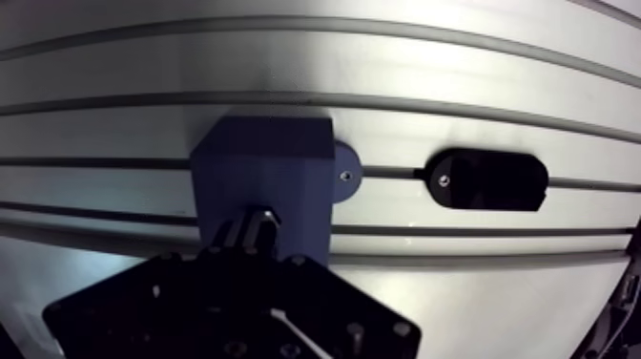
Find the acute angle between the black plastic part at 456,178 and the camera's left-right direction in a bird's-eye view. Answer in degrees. 2
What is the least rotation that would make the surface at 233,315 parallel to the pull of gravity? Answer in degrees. 13
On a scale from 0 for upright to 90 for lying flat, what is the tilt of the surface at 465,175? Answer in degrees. 69
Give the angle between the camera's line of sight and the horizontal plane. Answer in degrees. 64
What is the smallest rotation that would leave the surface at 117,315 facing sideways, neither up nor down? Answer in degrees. 33
